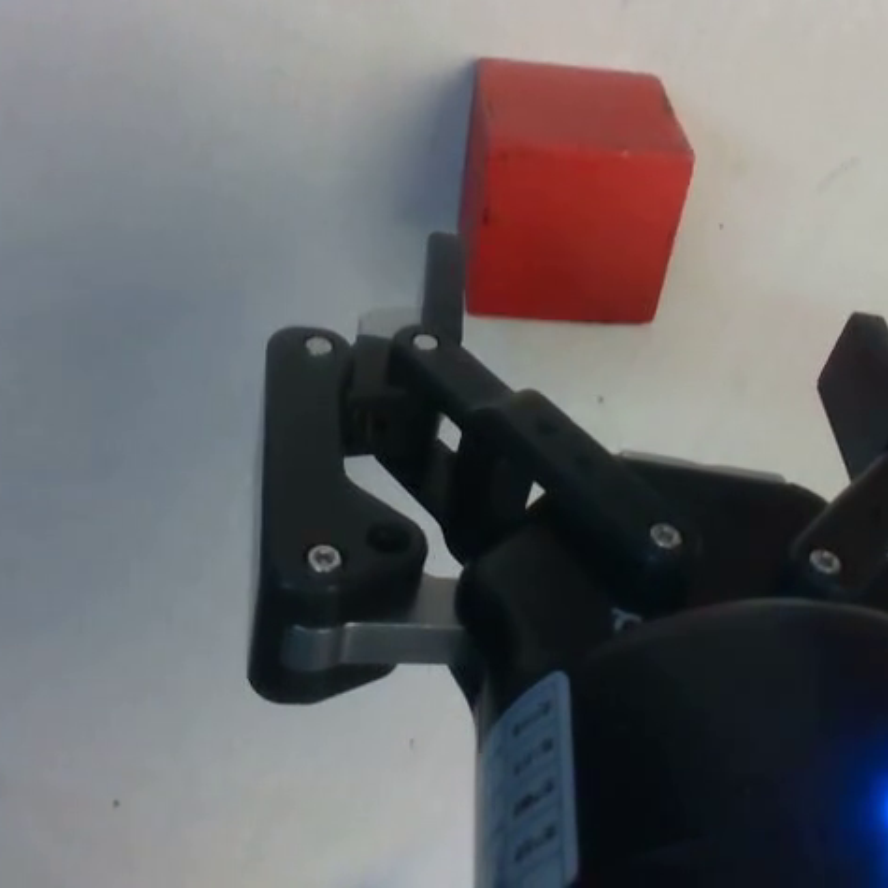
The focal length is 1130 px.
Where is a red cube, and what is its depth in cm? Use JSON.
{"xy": [571, 189], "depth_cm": 27.1}
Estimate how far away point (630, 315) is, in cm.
29.6
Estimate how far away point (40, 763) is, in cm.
47.2
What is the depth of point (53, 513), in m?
0.388
